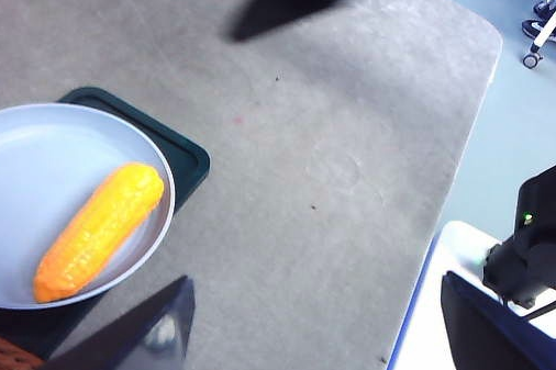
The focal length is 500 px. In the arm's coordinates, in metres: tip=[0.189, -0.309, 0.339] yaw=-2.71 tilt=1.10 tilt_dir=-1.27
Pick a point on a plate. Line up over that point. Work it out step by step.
Plate: pixel (26, 167)
Where the gripper would land: below the picture
Offset right in the picture ≈ -0.205 m
Offset up in the picture ≈ 0.245 m
Picture right, in the arm's axes = (cos(yaw), sin(yaw)) = (cos(-2.71), sin(-2.71)) = (-0.908, -0.418)
Picture up, in the arm's axes = (-sin(yaw), cos(yaw)) = (0.418, -0.908)
Move = offset right * picture right + offset up * picture up = -0.205 * (-0.908, -0.418) + 0.245 * (0.418, -0.908) = (0.289, -0.137) m
Goal = tip + move = (0.189, -0.309) + (0.289, -0.137) = (0.478, -0.446) m
Length of the move = sqrt(0.289^2 + (-0.137)^2) = 0.320 m
Lined up to begin with (within 0.02 m)? 0.320 >= 0.02, so no
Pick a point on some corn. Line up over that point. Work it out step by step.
Corn: pixel (99, 231)
Where the gripper would land: below the picture
Offset right in the picture ≈ -0.119 m
Offset up in the picture ≈ 0.168 m
Picture right, in the arm's axes = (cos(yaw), sin(yaw)) = (cos(-2.71), sin(-2.71)) = (-0.908, -0.418)
Picture up, in the arm's axes = (-sin(yaw), cos(yaw)) = (0.418, -0.908)
Move = offset right * picture right + offset up * picture up = -0.119 * (-0.908, -0.418) + 0.168 * (0.418, -0.908) = (0.178, -0.103) m
Goal = tip + move = (0.189, -0.309) + (0.178, -0.103) = (0.367, -0.412) m
Length of the move = sqrt(0.178^2 + (-0.103)^2) = 0.206 m
Lined up to begin with (within 0.02 m)? 0.206 >= 0.02, so no
